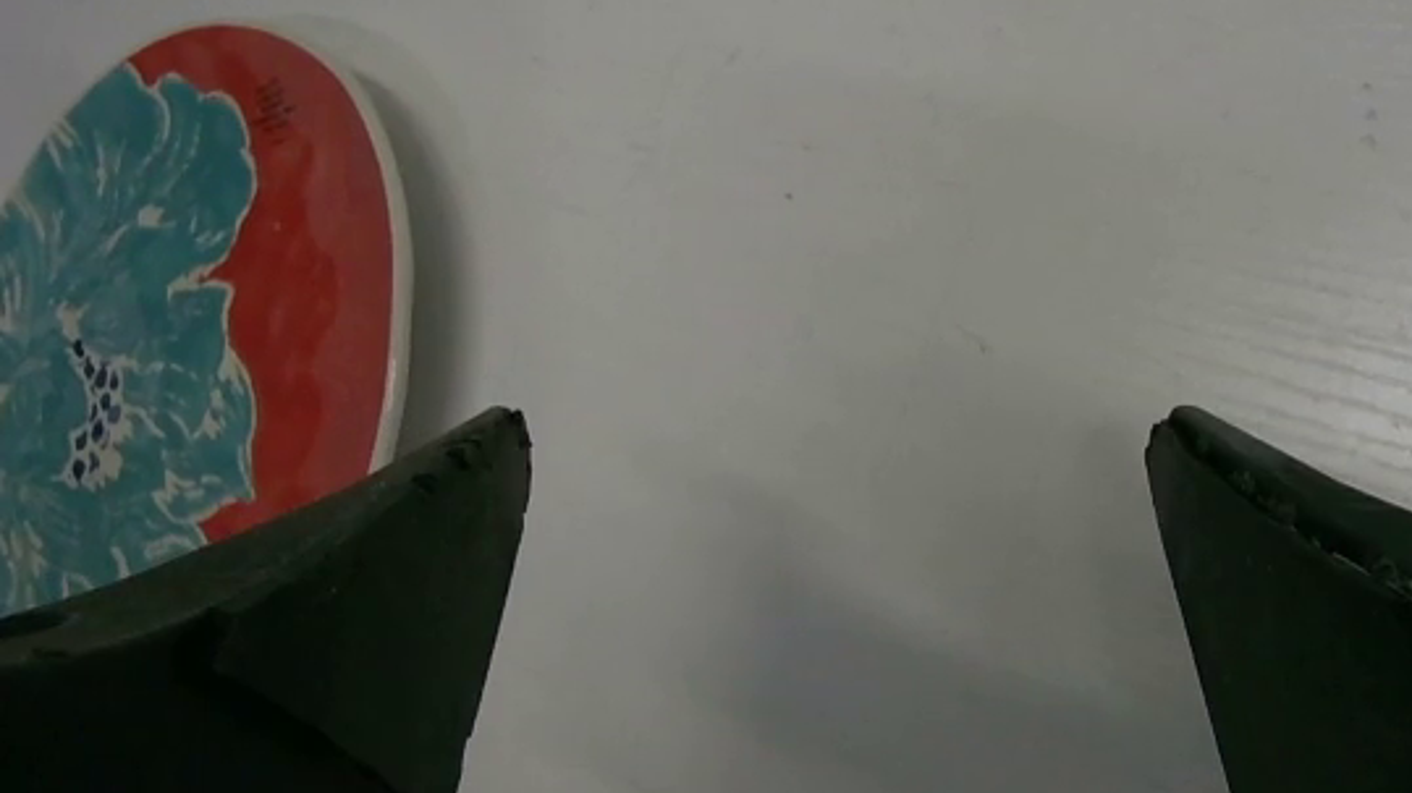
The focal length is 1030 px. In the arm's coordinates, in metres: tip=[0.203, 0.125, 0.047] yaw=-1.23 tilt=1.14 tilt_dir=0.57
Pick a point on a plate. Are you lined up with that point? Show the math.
Plate: at (205, 289)
Where the gripper would land if lowered vertically: (975, 453)
Gap right in the image ≈ -0.214 m
Gap up in the image ≈ 0.052 m
Image right, in the arm's axes = (cos(yaw), sin(yaw)) = (cos(-1.23), sin(-1.23)) = (0.334, -0.942)
Image up, in the arm's axes = (-sin(yaw), cos(yaw)) = (0.942, 0.334)
Move = gap right * image right + gap up * image up = -0.214 * (0.334, -0.942) + 0.052 * (0.942, 0.334) = (-0.022, 0.219) m
Target = tip + move = (0.203, 0.125) + (-0.022, 0.219) = (0.181, 0.344) m
Length of the move = sqrt((-0.022)^2 + 0.219^2) = 0.220 m
Lined up (within 0.02 m)? 0.220 >= 0.02, so no
